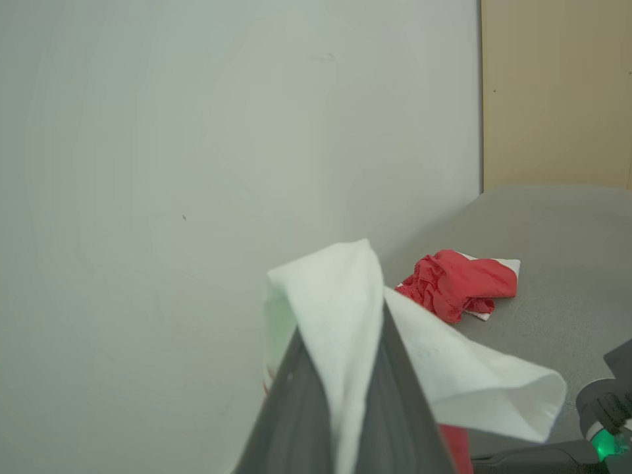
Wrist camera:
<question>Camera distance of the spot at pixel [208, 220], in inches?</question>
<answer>23.6 inches</answer>
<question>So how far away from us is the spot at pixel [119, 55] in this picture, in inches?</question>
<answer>19.2 inches</answer>
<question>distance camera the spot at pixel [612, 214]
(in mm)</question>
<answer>756 millimetres</answer>
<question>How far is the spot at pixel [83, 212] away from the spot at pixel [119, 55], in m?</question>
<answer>0.238 metres</answer>
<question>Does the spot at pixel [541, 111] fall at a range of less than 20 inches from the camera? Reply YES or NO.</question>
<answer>NO</answer>
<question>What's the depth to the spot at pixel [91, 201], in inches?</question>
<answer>18.6 inches</answer>
